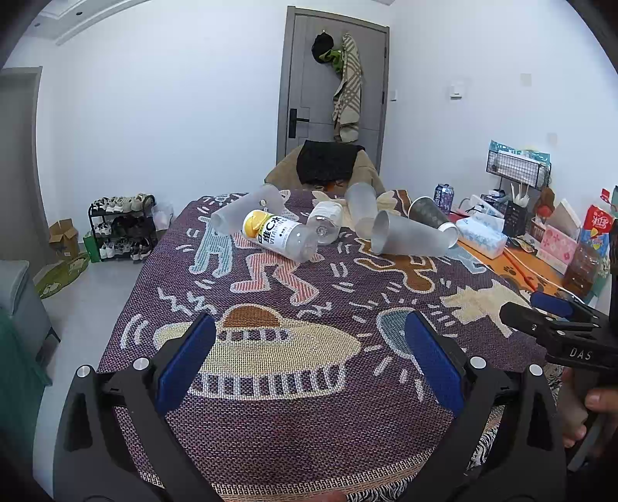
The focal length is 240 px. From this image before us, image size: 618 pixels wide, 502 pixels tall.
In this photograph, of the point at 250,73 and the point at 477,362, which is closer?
the point at 477,362

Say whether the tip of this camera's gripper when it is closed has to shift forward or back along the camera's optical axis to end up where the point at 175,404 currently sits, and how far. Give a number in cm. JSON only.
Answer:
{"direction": "back", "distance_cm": 6.9}

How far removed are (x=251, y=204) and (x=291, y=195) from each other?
18.4 cm

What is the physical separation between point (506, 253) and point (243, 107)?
1.808 meters

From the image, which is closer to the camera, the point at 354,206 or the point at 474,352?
the point at 474,352

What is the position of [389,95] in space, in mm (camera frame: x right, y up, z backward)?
(678, 1272, -1611)

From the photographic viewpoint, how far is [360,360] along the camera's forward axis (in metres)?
0.229

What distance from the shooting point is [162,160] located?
1.534m

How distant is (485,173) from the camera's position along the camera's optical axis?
895 mm

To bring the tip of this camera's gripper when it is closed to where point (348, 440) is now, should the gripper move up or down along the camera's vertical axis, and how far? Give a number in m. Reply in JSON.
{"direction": "down", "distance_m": 0.126}

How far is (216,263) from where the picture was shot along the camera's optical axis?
375 mm

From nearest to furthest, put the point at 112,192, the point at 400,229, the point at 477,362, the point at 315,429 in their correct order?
the point at 477,362 < the point at 315,429 < the point at 400,229 < the point at 112,192

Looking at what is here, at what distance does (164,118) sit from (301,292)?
185.8 centimetres

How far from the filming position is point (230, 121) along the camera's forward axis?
153.9 cm

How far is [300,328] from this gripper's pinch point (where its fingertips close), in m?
0.150

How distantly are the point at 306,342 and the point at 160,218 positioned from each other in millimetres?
1850

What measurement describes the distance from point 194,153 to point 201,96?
1.512 ft

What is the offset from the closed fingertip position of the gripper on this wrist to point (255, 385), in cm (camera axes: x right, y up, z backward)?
(-5.0, -9.6, -6.4)

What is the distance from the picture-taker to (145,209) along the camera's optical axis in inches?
59.24

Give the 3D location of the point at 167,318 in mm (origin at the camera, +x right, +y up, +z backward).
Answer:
(-177, -88, -249)

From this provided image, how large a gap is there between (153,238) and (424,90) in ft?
7.515

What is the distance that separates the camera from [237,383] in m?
0.193

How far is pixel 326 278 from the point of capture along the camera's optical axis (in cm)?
36.4

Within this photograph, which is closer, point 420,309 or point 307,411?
point 307,411

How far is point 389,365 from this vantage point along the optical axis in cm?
22.3

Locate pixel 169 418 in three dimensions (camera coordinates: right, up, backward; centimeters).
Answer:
(-12.4, -15.3, -14.3)

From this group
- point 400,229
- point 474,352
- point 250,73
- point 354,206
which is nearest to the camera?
point 474,352
